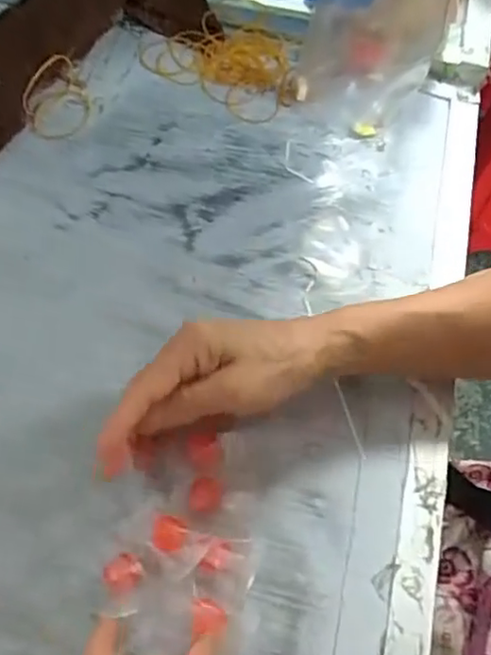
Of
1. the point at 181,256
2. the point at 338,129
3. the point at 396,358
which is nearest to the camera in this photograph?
the point at 396,358

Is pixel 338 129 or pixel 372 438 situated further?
pixel 338 129

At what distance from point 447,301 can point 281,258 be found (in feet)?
0.421

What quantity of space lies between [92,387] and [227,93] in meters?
0.286

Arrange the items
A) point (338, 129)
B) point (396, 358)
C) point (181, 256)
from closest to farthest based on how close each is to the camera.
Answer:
point (396, 358)
point (181, 256)
point (338, 129)

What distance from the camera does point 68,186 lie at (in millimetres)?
468

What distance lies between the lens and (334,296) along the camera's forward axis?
43.5cm

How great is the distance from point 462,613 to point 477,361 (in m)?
0.169

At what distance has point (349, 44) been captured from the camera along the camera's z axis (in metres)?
0.529

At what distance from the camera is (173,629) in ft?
1.045

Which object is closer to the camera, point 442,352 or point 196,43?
point 442,352

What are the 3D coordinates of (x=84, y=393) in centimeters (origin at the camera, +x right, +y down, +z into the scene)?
(-11.0, 4.5, 39.6)

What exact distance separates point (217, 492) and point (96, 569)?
0.083 metres

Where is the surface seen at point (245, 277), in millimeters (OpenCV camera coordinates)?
(0, -37, 438)

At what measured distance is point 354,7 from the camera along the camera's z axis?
0.515 metres

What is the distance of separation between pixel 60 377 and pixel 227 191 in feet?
0.640

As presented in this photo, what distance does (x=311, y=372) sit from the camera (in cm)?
34.3

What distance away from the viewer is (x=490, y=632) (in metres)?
0.337

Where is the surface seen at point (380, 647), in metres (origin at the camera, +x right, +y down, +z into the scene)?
(0.075, 0.178, 0.327)

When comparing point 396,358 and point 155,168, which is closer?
point 396,358

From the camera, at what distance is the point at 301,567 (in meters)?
0.346

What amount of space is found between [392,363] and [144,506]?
0.569 feet

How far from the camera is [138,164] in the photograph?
0.478 m
